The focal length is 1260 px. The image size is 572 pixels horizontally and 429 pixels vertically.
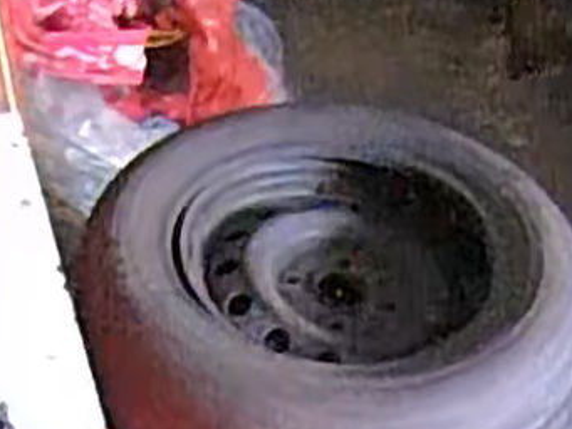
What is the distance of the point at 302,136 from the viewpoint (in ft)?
4.625

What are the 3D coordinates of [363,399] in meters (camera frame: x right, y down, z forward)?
(0.068, 0.167, 1.172)

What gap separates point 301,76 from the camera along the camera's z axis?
226.1 cm

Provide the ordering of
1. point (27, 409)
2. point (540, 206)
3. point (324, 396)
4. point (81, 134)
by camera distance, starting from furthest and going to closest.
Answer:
point (81, 134) → point (540, 206) → point (324, 396) → point (27, 409)

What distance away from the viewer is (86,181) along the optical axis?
6.637ft

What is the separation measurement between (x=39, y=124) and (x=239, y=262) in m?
0.695

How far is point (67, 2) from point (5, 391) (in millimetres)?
1178

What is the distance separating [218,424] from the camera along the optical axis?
116.0cm

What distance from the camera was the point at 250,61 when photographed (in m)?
2.167

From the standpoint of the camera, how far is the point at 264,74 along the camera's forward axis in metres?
2.188

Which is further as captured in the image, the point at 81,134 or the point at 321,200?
the point at 81,134

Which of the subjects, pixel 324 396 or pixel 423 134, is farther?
pixel 423 134

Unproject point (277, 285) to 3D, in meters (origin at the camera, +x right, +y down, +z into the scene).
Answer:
(-0.011, 0.078, 1.401)

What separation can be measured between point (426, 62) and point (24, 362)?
4.927 ft

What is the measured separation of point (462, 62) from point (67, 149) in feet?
2.505

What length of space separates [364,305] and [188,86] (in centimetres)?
85.4

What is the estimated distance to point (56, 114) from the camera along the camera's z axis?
2004mm

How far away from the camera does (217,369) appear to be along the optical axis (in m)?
1.173

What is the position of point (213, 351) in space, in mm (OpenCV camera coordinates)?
(-68, 128, 1189)

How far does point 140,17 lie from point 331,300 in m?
0.876

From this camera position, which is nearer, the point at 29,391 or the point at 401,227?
the point at 29,391

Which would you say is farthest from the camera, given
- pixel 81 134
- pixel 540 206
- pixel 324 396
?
pixel 81 134

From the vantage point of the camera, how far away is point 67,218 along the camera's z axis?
200.3 centimetres
